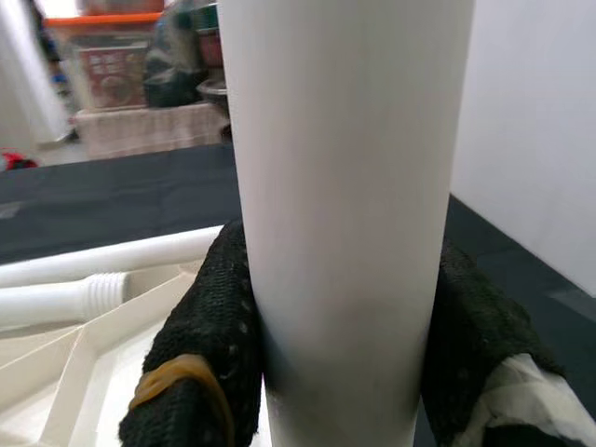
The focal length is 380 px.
Between the surface at 61,30 and the surface at 409,121, which is further from where the shot was taken? the surface at 61,30
Estimate the camera's range to the surface at 531,285. 14.6 in
Camera-to-surface at 383,351 range? 2.4 in
Tell me the distance from the viewpoint to the surface at 476,272. 2.8 in
Looking at this photo, what's the depth of the surface at 238,275? 2.7 in
